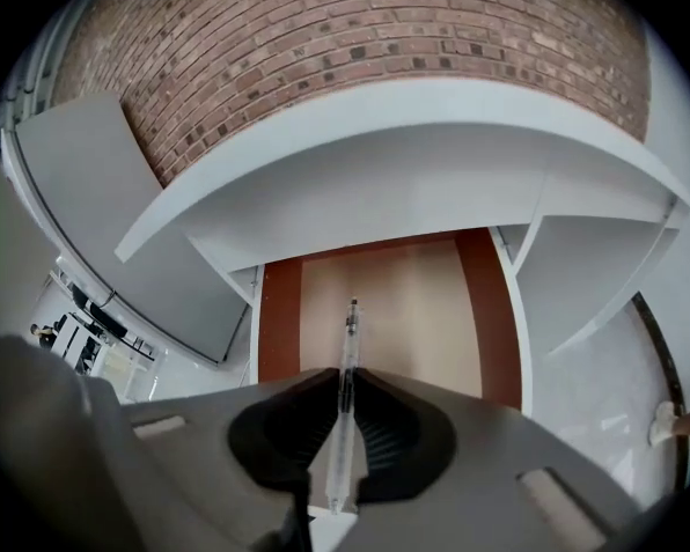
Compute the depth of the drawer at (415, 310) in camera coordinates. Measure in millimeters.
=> 260 mm.
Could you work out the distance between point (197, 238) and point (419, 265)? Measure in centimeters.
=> 30.5 cm.
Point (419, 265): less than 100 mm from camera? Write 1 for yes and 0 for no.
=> 0
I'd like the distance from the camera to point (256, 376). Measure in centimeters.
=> 17.4 cm.
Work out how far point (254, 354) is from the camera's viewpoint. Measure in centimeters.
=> 18.3 cm.
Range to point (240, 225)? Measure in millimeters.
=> 132 mm.
